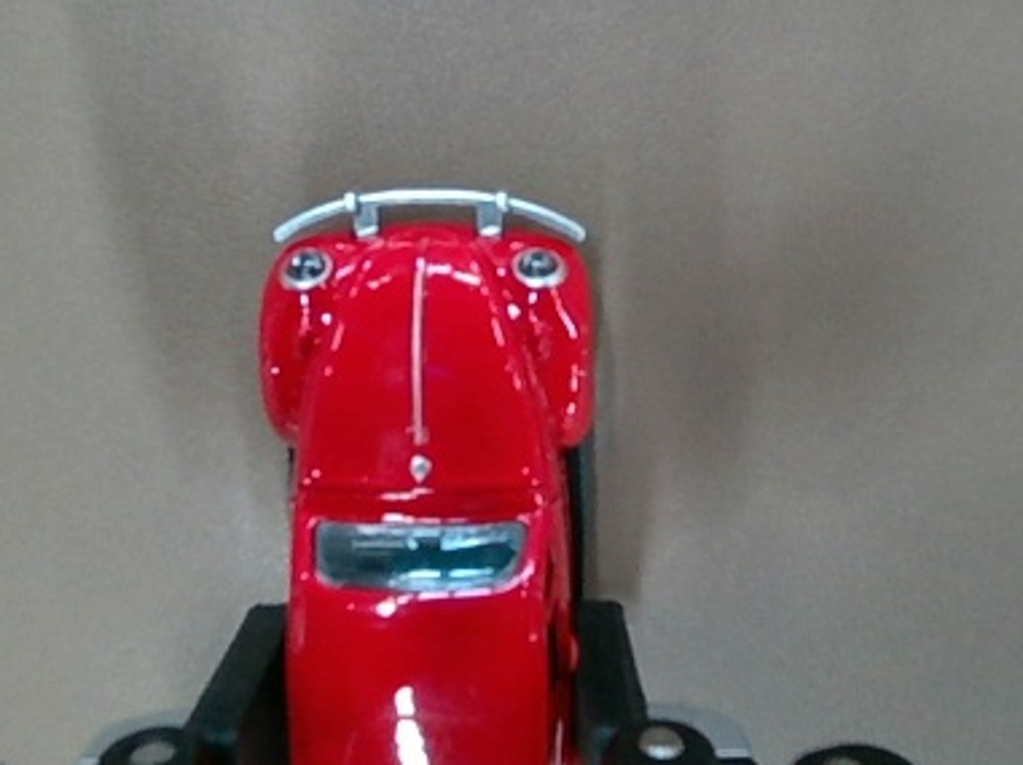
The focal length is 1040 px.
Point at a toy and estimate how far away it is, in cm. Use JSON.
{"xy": [420, 551], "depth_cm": 13.0}
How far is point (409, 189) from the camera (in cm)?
15.1
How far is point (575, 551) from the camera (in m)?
0.16
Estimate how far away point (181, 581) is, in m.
0.17
